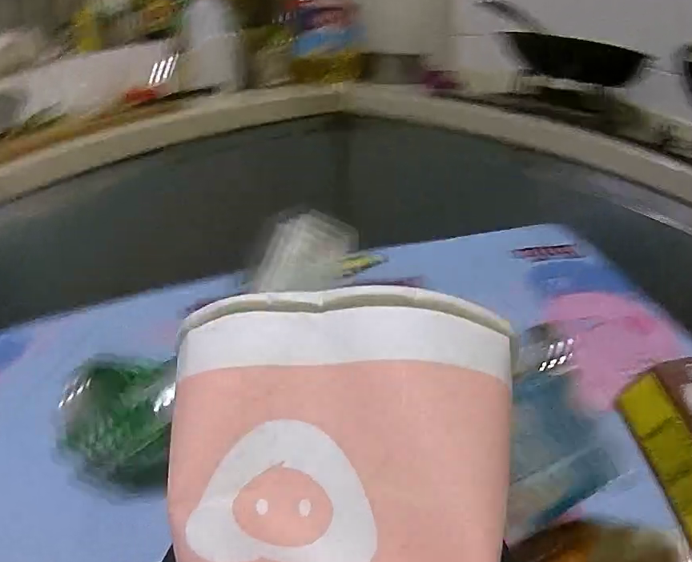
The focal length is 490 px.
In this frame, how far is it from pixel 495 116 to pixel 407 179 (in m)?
0.236

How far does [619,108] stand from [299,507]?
128.9cm

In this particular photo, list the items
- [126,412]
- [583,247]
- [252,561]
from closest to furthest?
1. [252,561]
2. [126,412]
3. [583,247]

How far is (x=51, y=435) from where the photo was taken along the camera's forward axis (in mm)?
285

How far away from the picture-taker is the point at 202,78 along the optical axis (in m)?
0.973

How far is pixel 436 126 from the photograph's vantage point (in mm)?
853

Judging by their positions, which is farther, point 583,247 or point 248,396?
point 583,247

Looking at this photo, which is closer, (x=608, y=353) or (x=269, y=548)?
(x=269, y=548)

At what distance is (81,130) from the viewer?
0.679 metres

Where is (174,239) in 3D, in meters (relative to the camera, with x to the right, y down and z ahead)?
(-0.288, -0.079, 0.803)

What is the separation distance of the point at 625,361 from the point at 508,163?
490 mm

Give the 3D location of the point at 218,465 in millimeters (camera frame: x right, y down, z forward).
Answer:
(-26, 36, 91)

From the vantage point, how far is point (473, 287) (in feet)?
1.495

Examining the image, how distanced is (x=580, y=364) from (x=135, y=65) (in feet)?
3.871

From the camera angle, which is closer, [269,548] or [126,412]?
[269,548]

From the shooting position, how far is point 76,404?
0.250 m

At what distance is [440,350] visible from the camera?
9.9 cm

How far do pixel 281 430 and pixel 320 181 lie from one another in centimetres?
95.4

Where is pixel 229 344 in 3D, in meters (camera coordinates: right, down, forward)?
(-0.025, 0.013, 0.104)

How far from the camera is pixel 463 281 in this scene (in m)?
0.466

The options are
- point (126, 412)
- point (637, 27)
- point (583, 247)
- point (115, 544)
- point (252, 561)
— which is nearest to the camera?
point (252, 561)

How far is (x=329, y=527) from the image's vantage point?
0.083 m

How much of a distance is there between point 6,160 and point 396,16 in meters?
1.114
